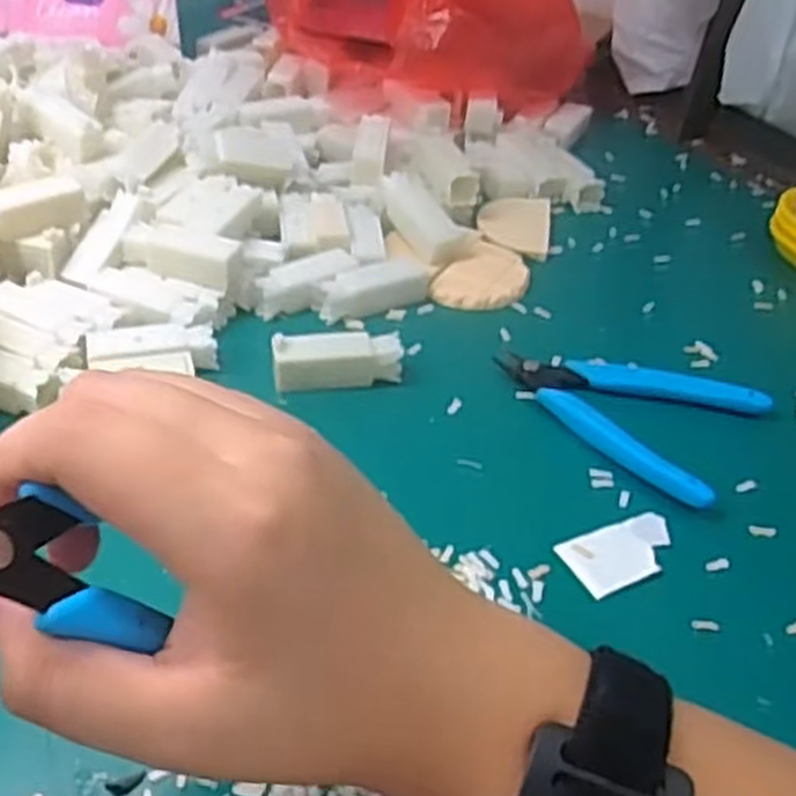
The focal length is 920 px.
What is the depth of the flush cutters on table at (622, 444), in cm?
43.1
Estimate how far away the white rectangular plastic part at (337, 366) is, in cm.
44.2
